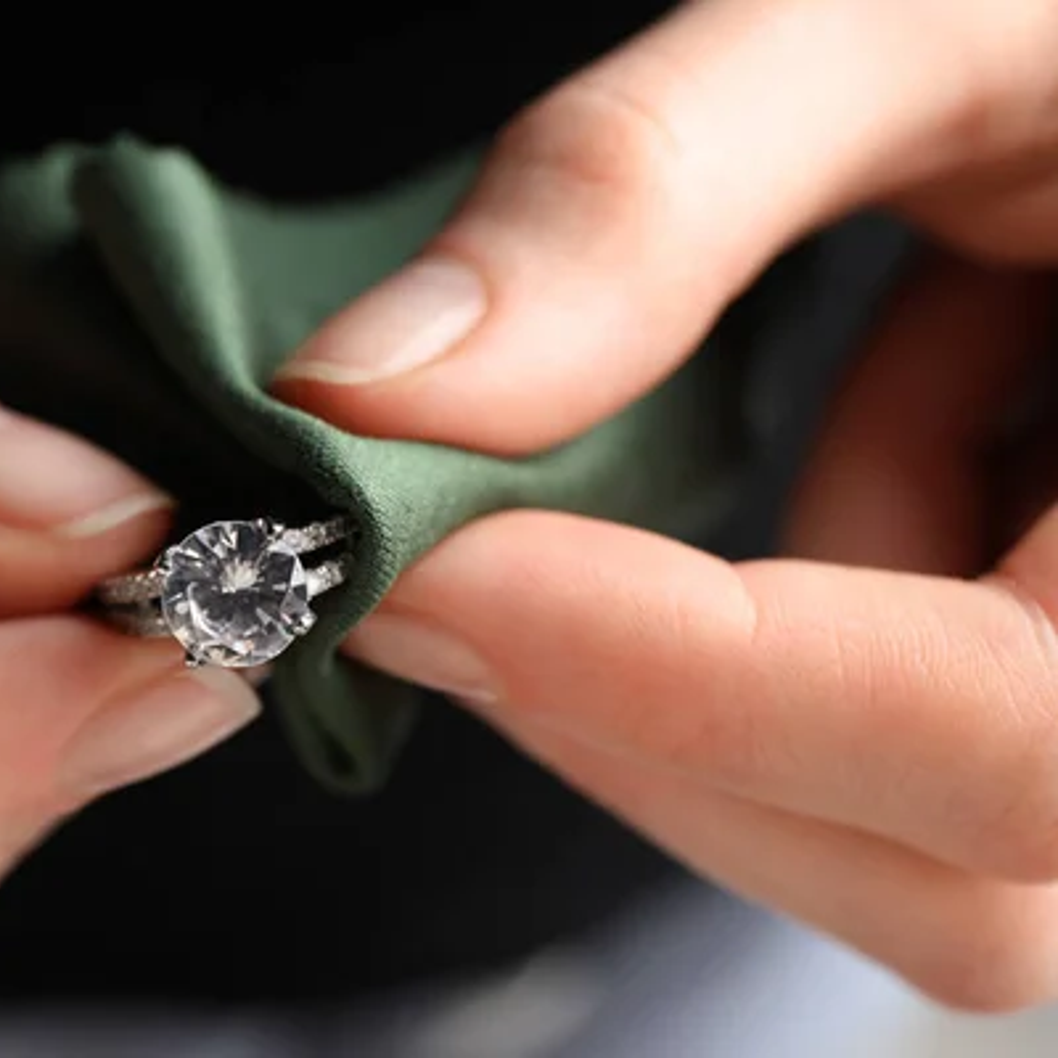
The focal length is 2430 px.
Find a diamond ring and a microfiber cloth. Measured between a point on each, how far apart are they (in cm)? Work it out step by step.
Diamond ring: pixel (231, 588), depth ≈ 17.9 cm
Microfiber cloth: pixel (199, 408), depth ≈ 20.3 cm
Difference across the image ≈ 1.5 cm
Depth difference = 20.3 − 17.9 = 2.4 cm
Total distance = √(difference across the image² + depth difference²) = √(1.5² + 2.4²) = 2.8 cm
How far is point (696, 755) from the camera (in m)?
0.202
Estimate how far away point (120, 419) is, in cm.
21.3
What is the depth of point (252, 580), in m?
0.179
